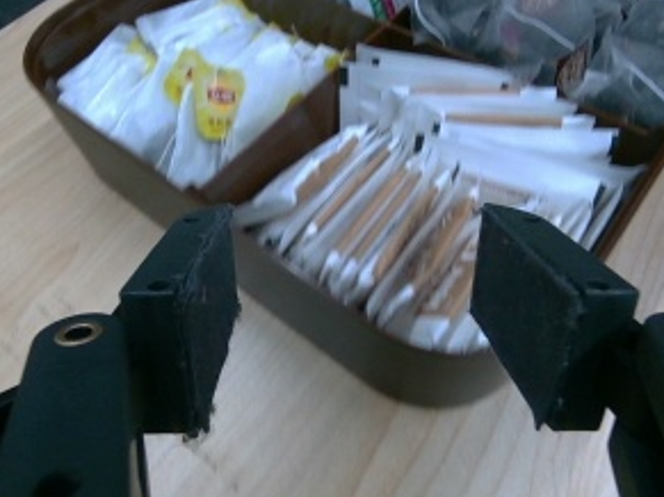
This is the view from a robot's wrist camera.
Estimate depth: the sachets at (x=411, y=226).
17.0 cm

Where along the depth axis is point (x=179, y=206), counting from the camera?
19.5 cm

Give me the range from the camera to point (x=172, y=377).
8.0 cm

